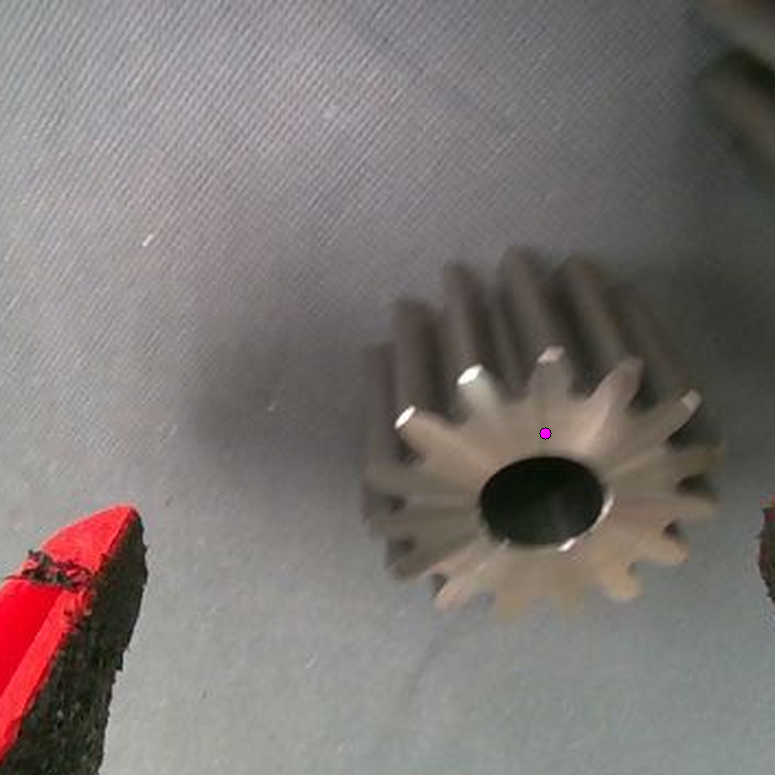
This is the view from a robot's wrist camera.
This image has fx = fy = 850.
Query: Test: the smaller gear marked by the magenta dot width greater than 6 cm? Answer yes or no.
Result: No
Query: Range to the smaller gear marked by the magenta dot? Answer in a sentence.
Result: The estimated depth of the smaller gear marked by the magenta dot from the camera is 9.5 cm.
